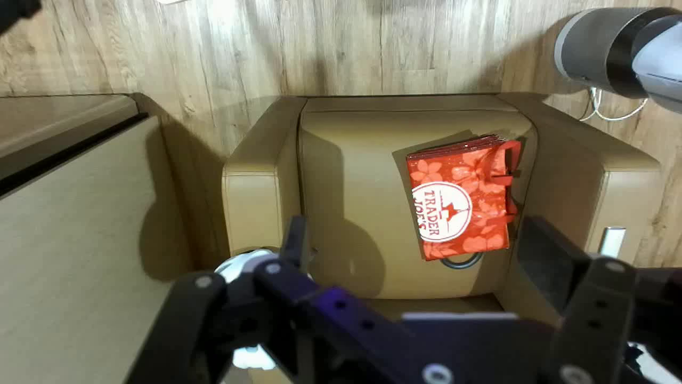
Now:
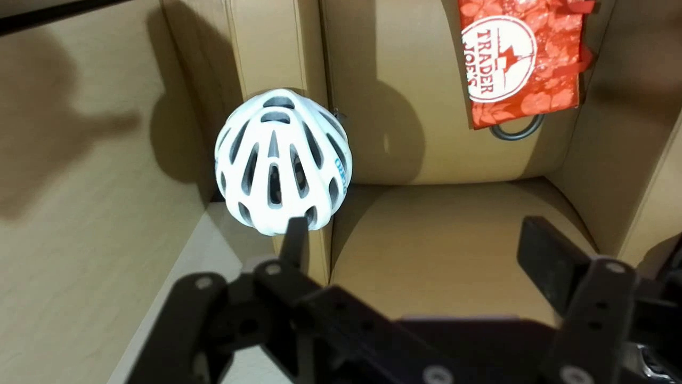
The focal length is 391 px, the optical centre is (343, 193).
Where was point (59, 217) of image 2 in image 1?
[51, 336]
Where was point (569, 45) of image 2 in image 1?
[497, 203]
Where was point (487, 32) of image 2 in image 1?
[431, 192]
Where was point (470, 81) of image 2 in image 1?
[420, 225]
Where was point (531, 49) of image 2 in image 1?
[467, 205]
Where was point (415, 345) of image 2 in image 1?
on the gripper
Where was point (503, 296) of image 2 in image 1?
out of view
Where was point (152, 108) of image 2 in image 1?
[143, 217]
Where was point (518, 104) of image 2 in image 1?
[460, 244]
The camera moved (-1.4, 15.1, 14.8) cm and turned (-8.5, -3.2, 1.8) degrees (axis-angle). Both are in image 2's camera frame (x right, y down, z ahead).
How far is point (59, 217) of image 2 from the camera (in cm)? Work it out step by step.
Match in image 1: (51, 336)
Lens distortion: small
Corrected for the turn = (51, 336) rotated by (8.5, 3.2, -1.8) degrees = (98, 277)
Parallax in y = 277 - 217 = 60 px
Pixels from centre = 277 - 193 = 84 px
Depth = (focal length * move down - pixels from centre * move ahead) / parallax = (391 * 15.1 - 84 * 14.8) / 60 = (5904.1 - 1243.2) / 60 = 4660.9 / 60 = 77.7 cm
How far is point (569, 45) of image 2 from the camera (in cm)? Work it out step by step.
Match in image 1: (497, 203)
Lens distortion: small
Corrected for the turn = (497, 203) rotated by (8.5, 3.2, -1.8) degrees = (524, 139)
Parallax in y = 139 - 45 = 94 px
Pixels from centre = 139 - 193 = -54 px
Depth = (focal length * move down - pixels from centre * move ahead) / parallax = (391 * 15.1 - (-54) * 14.8) / 94 = (5904.1 - (-799.2)) / 94 = 6703.3 / 94 = 71.3 cm
